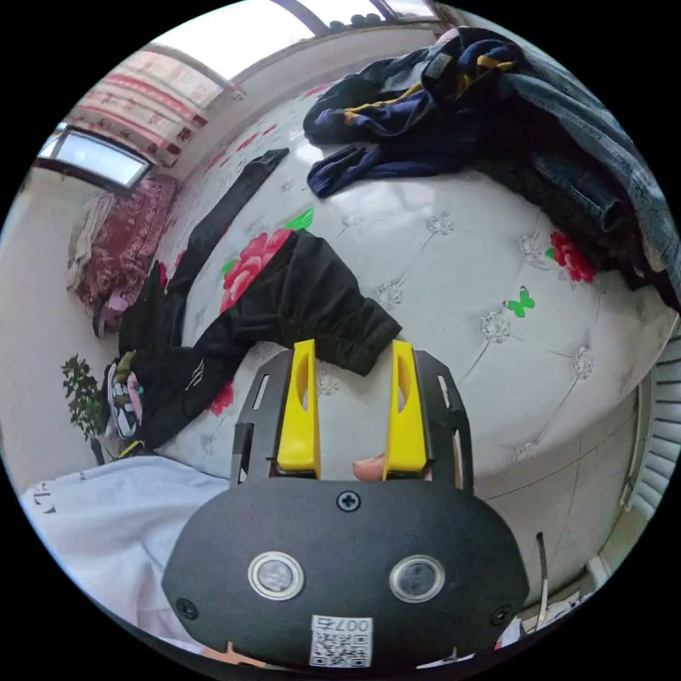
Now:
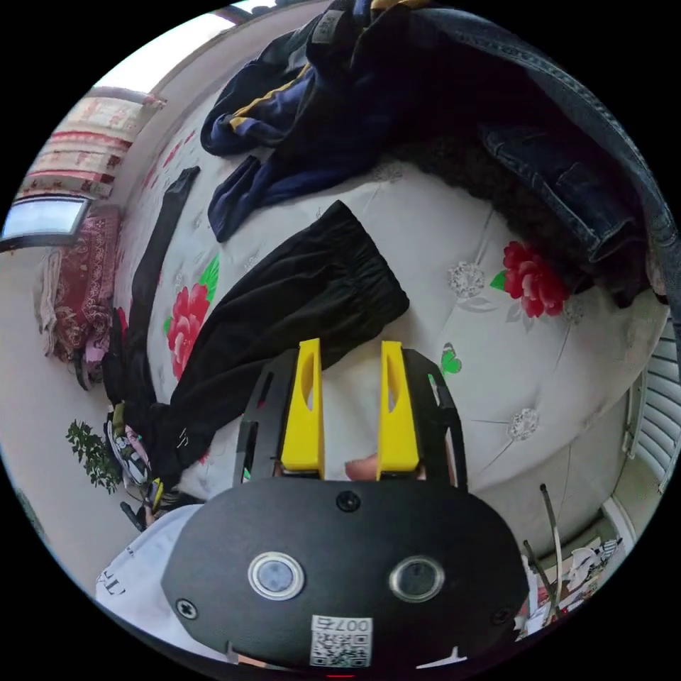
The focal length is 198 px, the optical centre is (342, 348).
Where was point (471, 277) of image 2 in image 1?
[532, 246]
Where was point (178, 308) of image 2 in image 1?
[249, 250]
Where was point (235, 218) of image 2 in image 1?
[340, 181]
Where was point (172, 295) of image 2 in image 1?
[243, 242]
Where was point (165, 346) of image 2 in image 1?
[218, 287]
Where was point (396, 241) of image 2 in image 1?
[480, 216]
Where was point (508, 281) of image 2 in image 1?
[555, 254]
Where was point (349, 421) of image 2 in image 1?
[438, 346]
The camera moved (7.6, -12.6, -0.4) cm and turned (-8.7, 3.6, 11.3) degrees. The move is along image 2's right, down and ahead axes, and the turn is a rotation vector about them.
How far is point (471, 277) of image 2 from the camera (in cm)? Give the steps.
Same point in image 1: (532, 246)
Lens distortion: too large to triangulate
Depth ≈ 15.2 cm
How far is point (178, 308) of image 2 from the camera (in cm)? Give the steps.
Same point in image 1: (249, 250)
Lens distortion: too large to triangulate
Depth ≈ 31.8 cm
